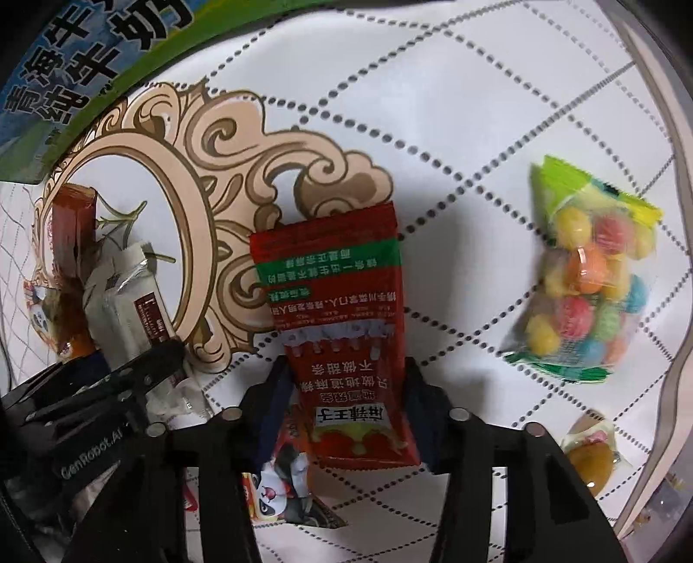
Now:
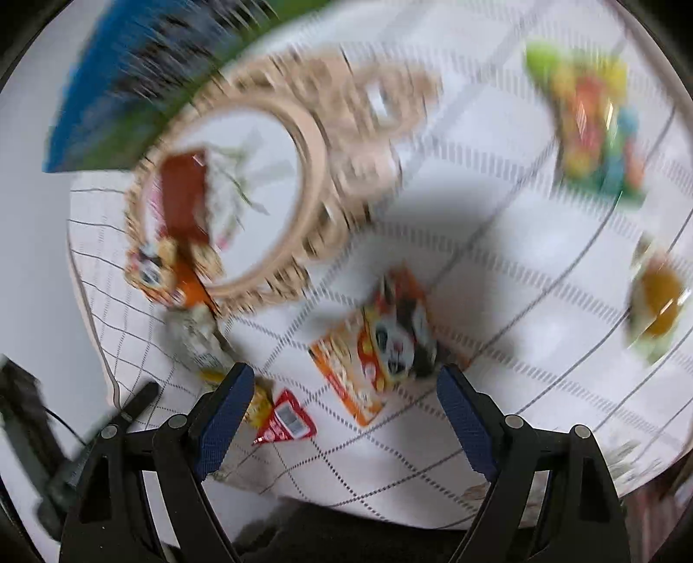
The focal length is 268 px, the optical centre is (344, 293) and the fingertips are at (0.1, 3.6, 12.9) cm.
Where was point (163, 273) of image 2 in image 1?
[49, 323]
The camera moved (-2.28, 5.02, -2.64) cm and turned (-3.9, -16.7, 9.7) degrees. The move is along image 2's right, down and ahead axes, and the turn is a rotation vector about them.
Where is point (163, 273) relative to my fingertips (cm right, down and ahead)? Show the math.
Same point in image 1: (49, 323)
Lens distortion: too large to triangulate
Depth ~ 21.2 cm
Right of the camera ~ -17.3 cm
Down from the camera ~ -2.0 cm
From the fingertips = (right, down, depth) - fingertips = (-17.3, -2.0, 21.2) - (0.1, 3.6, 12.9) = (-17.4, -5.6, 8.3) cm
If I closed now, would that point be between the fingertips? no
